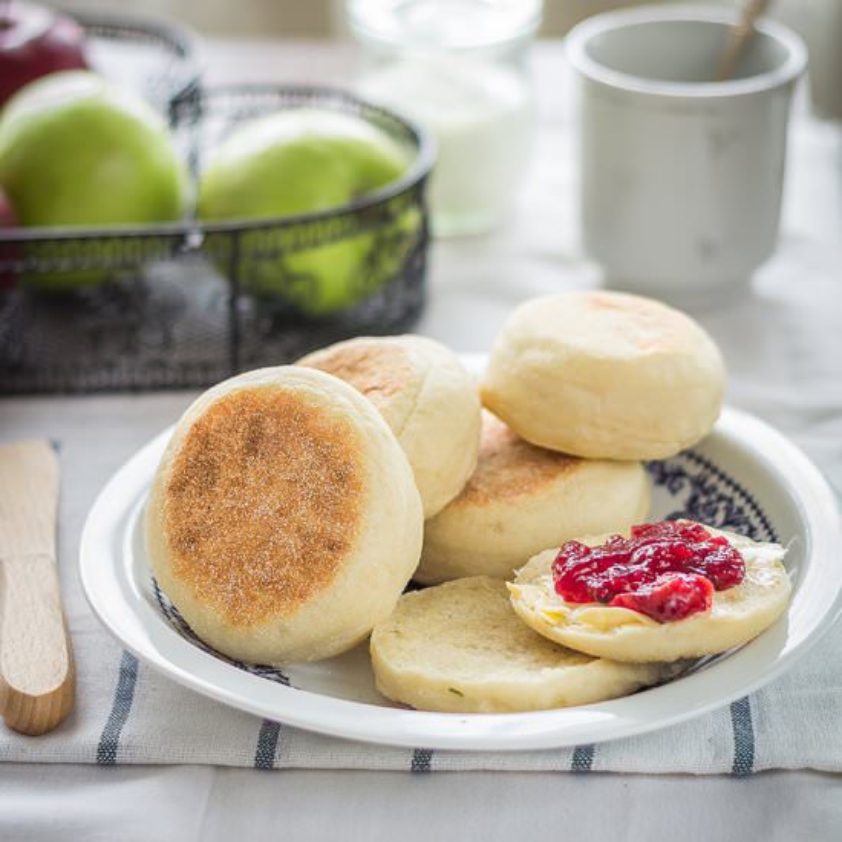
Depth reading at the white ceramic mug?
(A) 381 mm (B) 1374 mm (C) 201 mm (D) 724 mm
Answer:
(D) 724 mm
Depth reading at the english muffin near (283, 516)?
(A) 336 mm (B) 539 mm
Answer:
(B) 539 mm
Depth reading at the green apple near (303, 187)?
(A) 455 mm (B) 719 mm
Answer:
(B) 719 mm
Depth reading at the spot at pixel (351, 541)?
(A) 533 mm (B) 302 mm (C) 941 mm
Answer:
(A) 533 mm
Depth reading at the spot at pixel (663, 184)?
(A) 1078 mm (B) 733 mm (C) 1583 mm
Answer:
(B) 733 mm
Depth reading at the spot at pixel (156, 718)?
(A) 1141 mm (B) 549 mm (C) 127 mm (D) 264 mm
Answer:
(B) 549 mm
